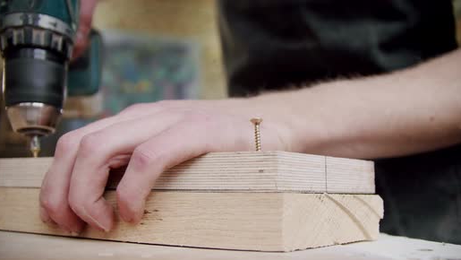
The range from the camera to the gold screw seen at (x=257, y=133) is 41.2 centimeters.
